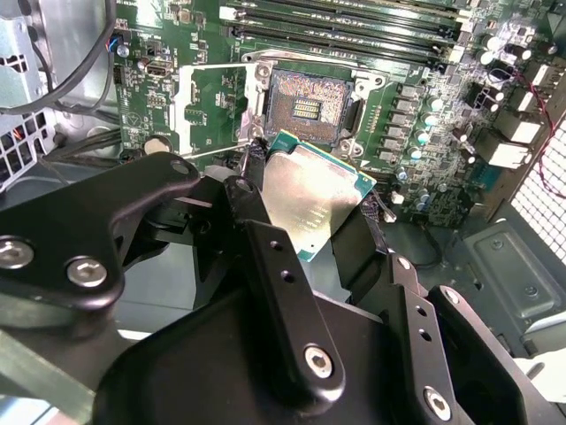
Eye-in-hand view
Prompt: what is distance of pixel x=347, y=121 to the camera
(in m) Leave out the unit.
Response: 0.268

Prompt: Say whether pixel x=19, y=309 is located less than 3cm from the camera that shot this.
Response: nope

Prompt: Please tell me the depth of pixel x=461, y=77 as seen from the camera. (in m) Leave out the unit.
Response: 0.248

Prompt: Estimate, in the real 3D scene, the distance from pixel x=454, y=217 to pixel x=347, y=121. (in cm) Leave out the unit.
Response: 14.0

